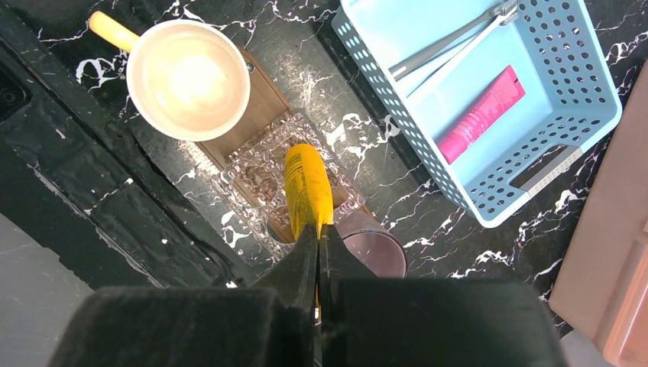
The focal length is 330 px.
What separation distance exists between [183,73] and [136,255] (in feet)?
0.80

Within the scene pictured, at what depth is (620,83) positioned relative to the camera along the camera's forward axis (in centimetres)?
46.4

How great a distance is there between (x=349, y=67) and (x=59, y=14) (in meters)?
0.29

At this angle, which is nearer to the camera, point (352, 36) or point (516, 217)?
point (352, 36)

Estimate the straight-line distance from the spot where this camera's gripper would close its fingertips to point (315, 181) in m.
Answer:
0.04

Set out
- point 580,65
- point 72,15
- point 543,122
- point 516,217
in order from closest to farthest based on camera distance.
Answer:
point 72,15, point 580,65, point 543,122, point 516,217

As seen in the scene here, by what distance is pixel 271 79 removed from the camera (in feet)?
1.19

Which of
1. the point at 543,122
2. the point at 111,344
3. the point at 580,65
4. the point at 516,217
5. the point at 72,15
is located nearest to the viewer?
the point at 111,344

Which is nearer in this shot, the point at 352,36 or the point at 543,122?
the point at 352,36

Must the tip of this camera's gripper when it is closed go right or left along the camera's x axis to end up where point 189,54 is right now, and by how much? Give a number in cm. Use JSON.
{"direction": "left", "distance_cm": 8.5}

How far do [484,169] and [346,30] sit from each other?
0.26 metres

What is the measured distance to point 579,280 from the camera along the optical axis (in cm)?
48.1

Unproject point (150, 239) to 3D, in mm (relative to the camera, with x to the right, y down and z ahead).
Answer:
(-200, 60, 377)

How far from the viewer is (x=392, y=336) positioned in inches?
1.20

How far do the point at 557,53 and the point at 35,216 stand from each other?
23.85 inches

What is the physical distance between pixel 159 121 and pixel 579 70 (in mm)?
442

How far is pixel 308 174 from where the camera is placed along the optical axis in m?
0.19

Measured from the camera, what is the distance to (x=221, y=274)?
406 millimetres

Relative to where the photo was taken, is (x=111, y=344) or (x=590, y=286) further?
(x=590, y=286)

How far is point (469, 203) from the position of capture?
1.164 ft

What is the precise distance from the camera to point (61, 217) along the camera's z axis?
1.141ft

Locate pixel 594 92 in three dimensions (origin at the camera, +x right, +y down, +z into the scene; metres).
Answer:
(0.312, -0.110, 0.379)

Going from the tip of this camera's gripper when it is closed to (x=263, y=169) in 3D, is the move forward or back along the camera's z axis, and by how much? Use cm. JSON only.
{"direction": "forward", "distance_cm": 12.8}

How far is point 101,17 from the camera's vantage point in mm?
217

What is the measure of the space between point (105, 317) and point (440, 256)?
482 mm

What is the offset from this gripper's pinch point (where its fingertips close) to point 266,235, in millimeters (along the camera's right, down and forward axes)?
(-44, 26, 143)

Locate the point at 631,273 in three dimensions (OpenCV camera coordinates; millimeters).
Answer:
(386, 109, 412)
